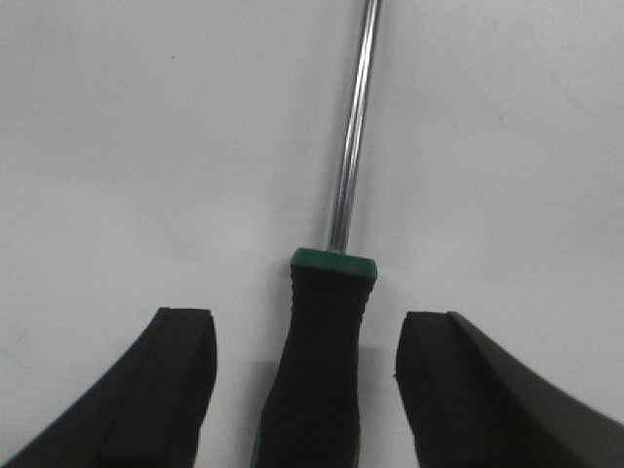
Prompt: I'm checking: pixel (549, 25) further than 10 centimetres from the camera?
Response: yes

